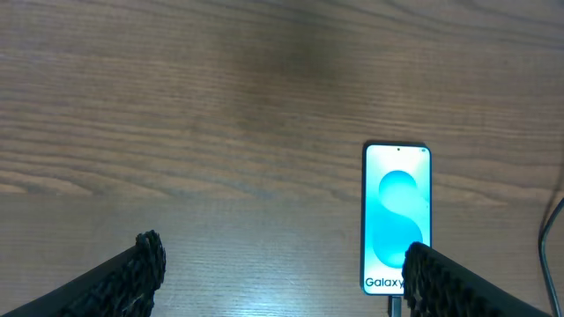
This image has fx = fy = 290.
[INFO] the phone at (397, 162) measured width (millimetres): 75
[INFO] the phone at (397, 162) length (millimetres): 158
